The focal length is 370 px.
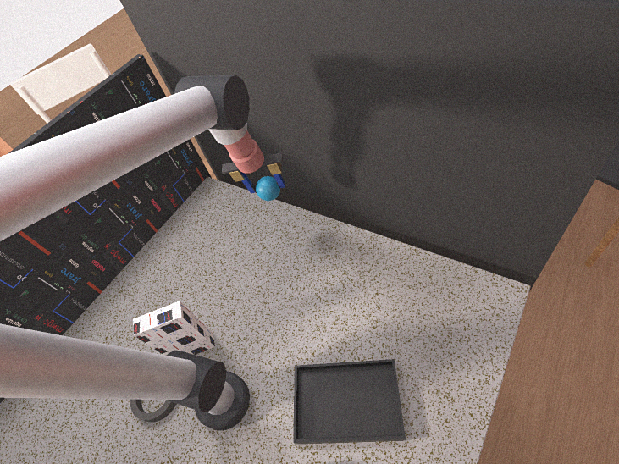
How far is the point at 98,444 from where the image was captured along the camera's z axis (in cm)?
79.1

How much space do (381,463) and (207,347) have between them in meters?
0.438

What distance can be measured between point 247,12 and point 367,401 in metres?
0.783

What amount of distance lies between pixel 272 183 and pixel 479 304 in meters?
0.528

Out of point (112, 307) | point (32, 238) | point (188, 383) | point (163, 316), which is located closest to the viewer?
point (188, 383)

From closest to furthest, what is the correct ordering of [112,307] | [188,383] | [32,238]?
[188,383] → [32,238] → [112,307]

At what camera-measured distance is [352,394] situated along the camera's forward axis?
75.3cm

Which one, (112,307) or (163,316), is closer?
(163,316)

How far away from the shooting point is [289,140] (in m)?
0.933

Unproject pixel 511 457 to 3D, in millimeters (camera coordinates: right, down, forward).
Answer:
(670, 750, 1247)

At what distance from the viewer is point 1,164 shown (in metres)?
0.326

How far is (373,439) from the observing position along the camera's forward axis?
2.249 ft

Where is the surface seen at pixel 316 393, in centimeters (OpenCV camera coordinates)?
(1.4, 33.2, 76.8)

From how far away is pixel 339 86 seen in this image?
28.38 inches

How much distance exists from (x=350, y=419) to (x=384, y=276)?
0.326m

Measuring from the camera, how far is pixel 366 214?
1008 mm

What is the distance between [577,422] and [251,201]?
4.324 ft

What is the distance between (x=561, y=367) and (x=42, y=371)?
160.2 cm

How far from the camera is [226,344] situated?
87.3cm

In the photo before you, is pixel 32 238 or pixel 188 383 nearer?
pixel 188 383

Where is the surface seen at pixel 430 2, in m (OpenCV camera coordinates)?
(0.170, -0.321, 0.524)

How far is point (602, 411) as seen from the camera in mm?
1276
